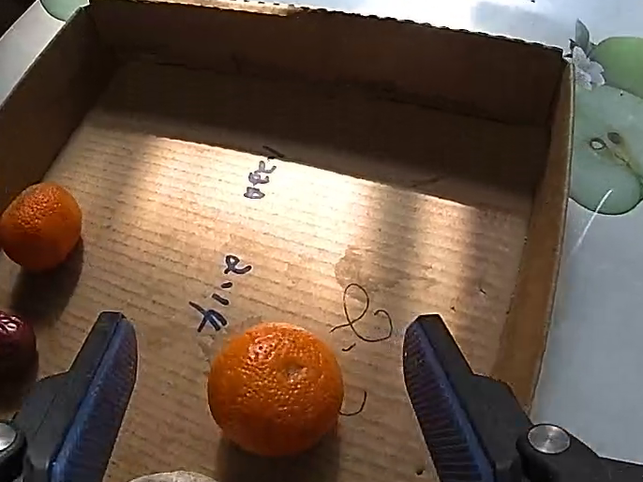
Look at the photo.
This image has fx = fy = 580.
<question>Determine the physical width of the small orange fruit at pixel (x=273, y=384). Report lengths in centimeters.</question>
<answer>It's about 3.4 centimeters across.</answer>
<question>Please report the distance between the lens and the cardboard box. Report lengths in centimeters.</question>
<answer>About 19.2 centimeters from the camera.</answer>
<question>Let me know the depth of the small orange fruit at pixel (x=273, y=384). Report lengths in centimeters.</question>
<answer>Estimated at 13.4 centimeters.</answer>
